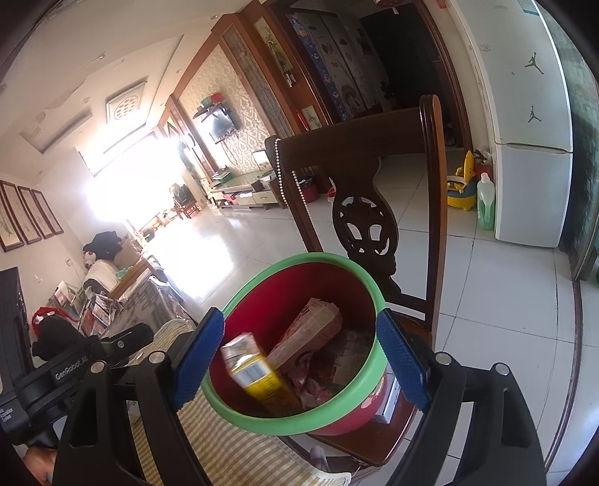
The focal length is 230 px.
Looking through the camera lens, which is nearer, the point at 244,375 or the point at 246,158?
the point at 244,375

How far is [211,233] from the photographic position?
126.55 inches

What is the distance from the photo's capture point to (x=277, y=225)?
242.8 cm

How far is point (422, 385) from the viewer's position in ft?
0.209

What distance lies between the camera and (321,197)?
8.099 ft

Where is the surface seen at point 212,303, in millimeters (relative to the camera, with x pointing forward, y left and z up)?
(1840, 745, -439)

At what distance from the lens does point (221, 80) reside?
222.5 centimetres

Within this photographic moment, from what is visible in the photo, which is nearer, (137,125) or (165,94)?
(165,94)

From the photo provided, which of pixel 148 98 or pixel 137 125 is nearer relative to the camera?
pixel 148 98

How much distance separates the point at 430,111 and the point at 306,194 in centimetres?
221.5

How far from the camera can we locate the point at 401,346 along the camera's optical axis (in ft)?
0.278

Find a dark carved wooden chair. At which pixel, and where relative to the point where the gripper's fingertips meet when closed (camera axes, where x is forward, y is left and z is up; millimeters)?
(363, 224), offset (389, -146, 99)

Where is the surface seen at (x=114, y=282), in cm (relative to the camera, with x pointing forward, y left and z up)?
(200.9, 214.7, -34.8)

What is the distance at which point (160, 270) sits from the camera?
2.035 meters

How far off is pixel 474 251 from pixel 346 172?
1.116 meters

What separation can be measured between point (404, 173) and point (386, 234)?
79.37 inches

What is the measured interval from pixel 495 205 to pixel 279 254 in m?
1.694

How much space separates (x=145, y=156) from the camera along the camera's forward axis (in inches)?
159.62
